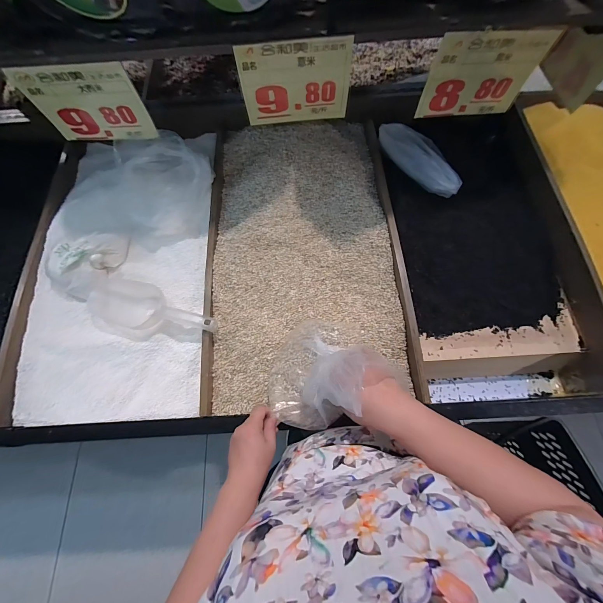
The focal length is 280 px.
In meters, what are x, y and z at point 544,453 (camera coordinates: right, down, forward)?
(0.820, 0.512, 0.942)

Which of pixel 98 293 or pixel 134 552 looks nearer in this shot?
pixel 98 293

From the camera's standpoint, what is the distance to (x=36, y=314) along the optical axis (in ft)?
1.99

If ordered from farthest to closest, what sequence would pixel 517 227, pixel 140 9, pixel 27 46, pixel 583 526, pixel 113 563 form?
pixel 113 563 → pixel 517 227 → pixel 27 46 → pixel 140 9 → pixel 583 526

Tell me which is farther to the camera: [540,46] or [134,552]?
[134,552]

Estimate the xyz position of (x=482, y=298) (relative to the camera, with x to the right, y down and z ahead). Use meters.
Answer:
(0.398, -0.007, 0.612)

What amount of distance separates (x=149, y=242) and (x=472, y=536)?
748 mm

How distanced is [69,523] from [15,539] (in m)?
0.26

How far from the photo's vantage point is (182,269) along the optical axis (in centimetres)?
64.2

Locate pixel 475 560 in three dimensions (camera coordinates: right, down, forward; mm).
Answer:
(126, 187, 201)

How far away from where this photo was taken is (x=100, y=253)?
605mm

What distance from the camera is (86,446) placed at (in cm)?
140.3

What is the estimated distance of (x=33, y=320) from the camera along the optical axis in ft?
1.98

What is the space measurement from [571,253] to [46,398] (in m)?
1.14

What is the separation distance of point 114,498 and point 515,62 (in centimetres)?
209.0

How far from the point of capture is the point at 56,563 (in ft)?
4.08

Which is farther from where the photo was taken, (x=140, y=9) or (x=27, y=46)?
(x=27, y=46)

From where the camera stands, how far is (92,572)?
1.25 meters

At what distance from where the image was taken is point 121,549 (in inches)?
51.03

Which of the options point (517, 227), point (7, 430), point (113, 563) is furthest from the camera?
point (113, 563)

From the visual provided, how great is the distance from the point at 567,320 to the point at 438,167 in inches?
17.29

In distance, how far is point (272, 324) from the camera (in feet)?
1.87

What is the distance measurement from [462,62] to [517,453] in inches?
50.75
